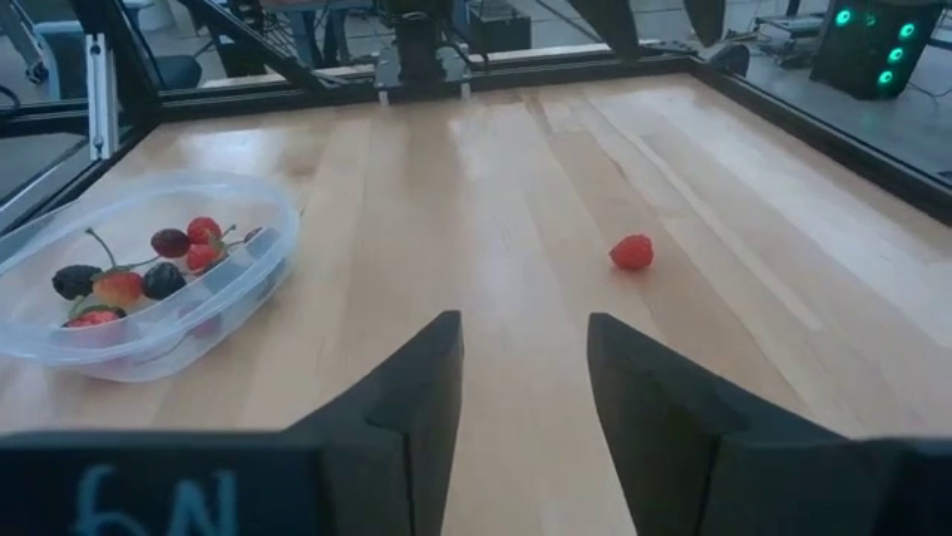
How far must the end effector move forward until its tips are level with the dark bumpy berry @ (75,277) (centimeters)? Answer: roughly 20.0 centimeters
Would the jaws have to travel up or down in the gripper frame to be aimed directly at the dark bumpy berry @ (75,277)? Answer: down
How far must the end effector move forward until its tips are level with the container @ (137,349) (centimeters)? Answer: roughly 11.9 centimeters
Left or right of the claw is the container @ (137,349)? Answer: left
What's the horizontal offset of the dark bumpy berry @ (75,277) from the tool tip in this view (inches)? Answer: 10.9 inches to the left
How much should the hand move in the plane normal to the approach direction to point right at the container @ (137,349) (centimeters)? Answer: 18.4 centimeters to the left, 6.8 centimeters down
